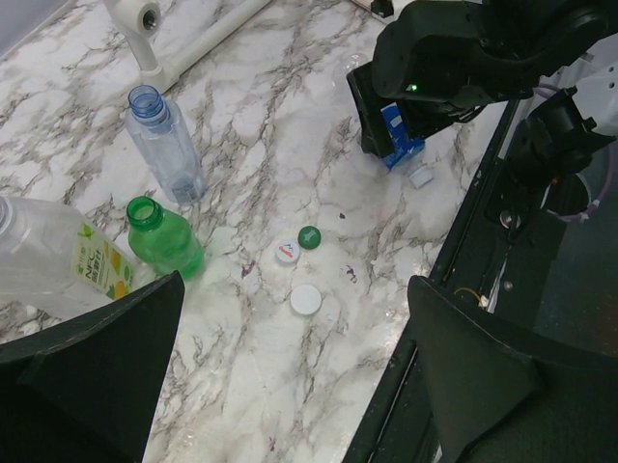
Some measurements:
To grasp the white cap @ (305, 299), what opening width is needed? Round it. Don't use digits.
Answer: four centimetres
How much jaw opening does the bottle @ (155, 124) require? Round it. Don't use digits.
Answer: five centimetres
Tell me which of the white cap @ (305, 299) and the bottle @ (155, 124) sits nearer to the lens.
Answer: the bottle
